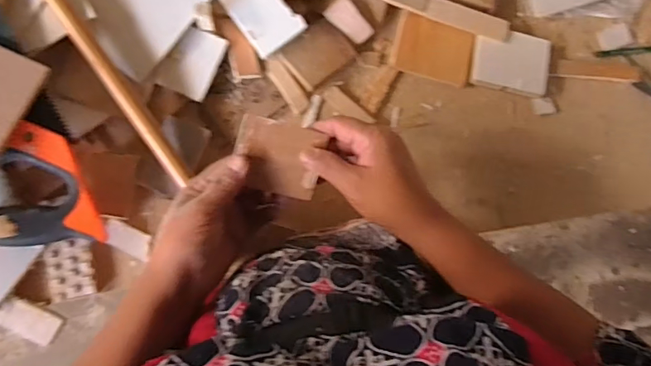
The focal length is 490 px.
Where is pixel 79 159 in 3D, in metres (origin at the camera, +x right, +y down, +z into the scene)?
(-0.231, -0.022, 0.460)

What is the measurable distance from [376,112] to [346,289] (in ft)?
0.716

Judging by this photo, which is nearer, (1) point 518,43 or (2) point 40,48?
(2) point 40,48

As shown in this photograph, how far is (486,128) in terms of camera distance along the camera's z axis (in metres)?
0.527

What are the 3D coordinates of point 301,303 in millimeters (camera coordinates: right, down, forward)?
(-17, 87, 354)

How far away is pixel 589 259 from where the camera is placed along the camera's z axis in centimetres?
137.2

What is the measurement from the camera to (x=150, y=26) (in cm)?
47.0

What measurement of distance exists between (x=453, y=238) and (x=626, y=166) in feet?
0.979

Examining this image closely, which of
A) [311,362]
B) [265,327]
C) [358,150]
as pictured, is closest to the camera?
[311,362]

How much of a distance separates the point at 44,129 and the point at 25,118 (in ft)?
0.053

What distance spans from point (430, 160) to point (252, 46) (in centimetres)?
21.8

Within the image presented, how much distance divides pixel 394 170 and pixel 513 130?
21.5 cm

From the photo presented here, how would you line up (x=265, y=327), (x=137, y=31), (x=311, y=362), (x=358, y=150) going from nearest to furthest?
(x=311, y=362), (x=265, y=327), (x=358, y=150), (x=137, y=31)

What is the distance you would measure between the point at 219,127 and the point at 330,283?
0.698ft

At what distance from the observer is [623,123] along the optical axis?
21.63 inches

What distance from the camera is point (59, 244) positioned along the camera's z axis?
1.477ft

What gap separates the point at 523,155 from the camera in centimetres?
52.8

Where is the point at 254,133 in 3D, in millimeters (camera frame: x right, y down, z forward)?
(-59, -41, 407)

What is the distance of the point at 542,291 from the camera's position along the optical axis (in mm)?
376

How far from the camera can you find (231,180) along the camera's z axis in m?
0.397

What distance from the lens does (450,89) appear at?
52.8cm

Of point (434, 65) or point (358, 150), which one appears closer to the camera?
point (358, 150)

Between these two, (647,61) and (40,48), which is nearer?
(40,48)
